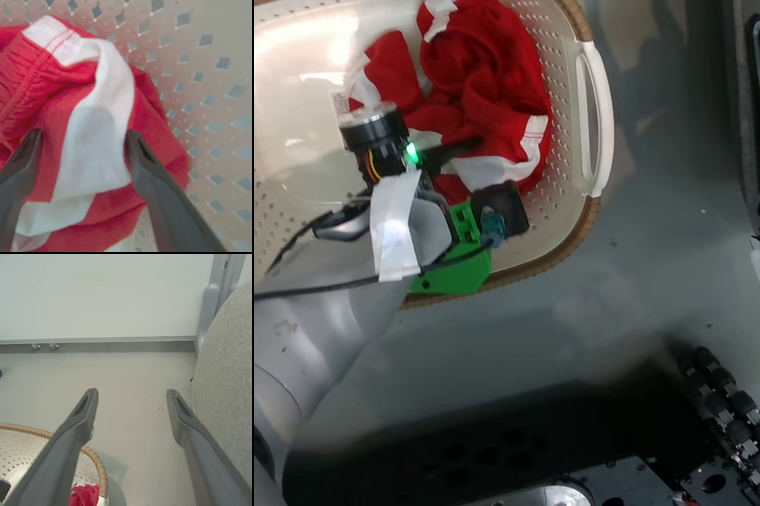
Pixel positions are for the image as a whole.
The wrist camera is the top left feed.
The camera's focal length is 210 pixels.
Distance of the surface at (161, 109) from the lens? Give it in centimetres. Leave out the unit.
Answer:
14.2
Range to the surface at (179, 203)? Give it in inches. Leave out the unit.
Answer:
2.8
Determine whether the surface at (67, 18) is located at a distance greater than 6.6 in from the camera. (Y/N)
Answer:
N
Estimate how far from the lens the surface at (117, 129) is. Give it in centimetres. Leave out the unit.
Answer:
10.3
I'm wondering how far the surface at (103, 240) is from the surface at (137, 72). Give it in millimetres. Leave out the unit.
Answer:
102
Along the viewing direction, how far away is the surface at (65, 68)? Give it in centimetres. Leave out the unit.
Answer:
9.1
